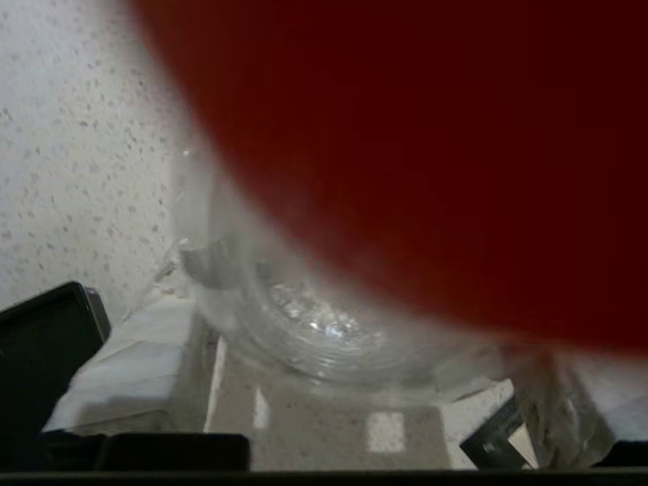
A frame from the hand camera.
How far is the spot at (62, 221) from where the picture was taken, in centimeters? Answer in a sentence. The depth of the spot at (62, 221) is 18.6 cm.
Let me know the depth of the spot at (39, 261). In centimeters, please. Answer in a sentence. The photo places the spot at (39, 261) at a depth of 18.8 cm.
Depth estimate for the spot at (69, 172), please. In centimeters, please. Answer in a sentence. The distance from the camera to the spot at (69, 172) is 18.6 cm.
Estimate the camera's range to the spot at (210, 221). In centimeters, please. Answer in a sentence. The spot at (210, 221) lies at roughly 17.3 cm from the camera.
